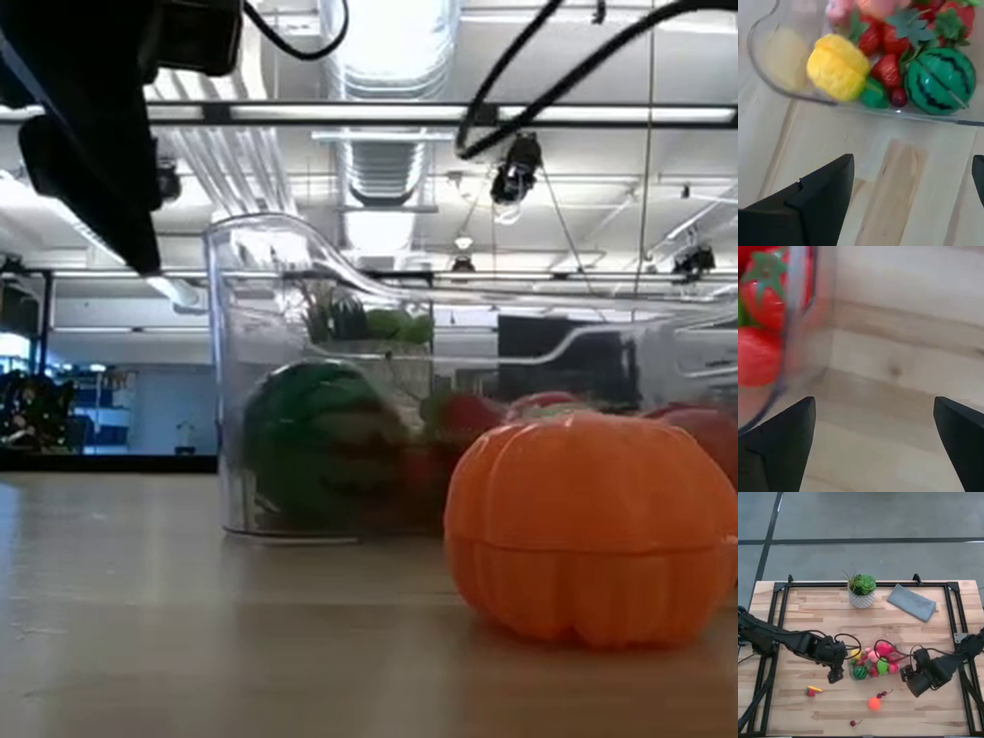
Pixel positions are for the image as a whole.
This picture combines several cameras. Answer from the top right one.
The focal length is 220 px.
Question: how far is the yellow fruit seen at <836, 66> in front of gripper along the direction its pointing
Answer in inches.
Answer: 3.4 in

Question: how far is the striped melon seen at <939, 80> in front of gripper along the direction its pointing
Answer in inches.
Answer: 3.3 in

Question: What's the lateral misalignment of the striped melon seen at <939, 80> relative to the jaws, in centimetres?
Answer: Right 2.6 cm

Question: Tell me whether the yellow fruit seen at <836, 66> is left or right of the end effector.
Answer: Left

